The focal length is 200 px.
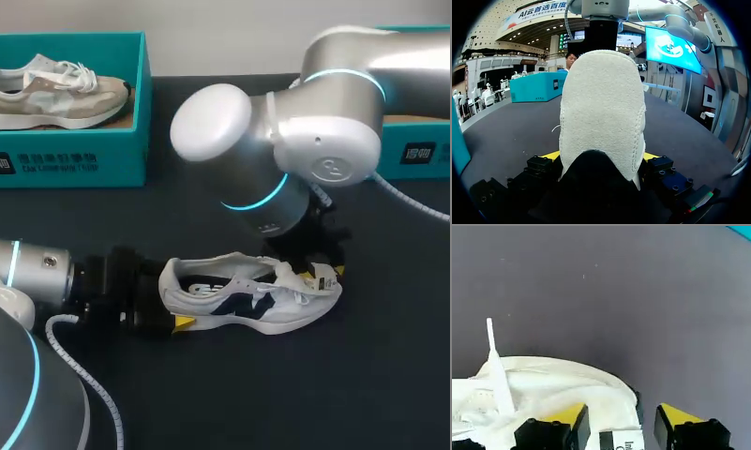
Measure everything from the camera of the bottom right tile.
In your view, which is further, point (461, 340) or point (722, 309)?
point (722, 309)

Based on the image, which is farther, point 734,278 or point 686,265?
point 734,278

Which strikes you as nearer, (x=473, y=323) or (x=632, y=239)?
(x=473, y=323)

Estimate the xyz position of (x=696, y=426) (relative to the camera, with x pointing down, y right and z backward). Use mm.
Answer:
(45, 46, -83)

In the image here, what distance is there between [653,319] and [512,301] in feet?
0.456

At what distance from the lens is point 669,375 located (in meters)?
0.205

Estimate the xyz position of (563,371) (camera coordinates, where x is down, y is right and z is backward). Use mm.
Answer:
(22, -25, -125)

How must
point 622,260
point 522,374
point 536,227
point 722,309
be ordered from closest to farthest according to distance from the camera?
point 522,374 < point 536,227 < point 622,260 < point 722,309

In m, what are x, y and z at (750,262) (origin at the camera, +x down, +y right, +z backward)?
(-0.162, 0.316, -0.312)

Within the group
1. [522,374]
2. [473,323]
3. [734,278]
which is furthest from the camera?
[734,278]

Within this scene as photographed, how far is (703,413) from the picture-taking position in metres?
0.223

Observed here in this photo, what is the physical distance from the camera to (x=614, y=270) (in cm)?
18.9

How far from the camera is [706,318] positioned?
0.770ft

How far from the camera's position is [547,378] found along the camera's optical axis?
11.9 cm

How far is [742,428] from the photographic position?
0.857 ft

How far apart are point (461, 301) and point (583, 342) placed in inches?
4.57

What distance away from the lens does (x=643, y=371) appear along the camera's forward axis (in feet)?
0.633

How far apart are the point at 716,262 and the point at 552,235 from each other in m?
0.248

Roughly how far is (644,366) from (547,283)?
122 mm

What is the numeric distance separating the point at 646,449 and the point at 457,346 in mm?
210

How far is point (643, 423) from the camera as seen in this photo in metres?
0.189

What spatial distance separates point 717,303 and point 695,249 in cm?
8.5

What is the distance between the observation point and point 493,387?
108 mm
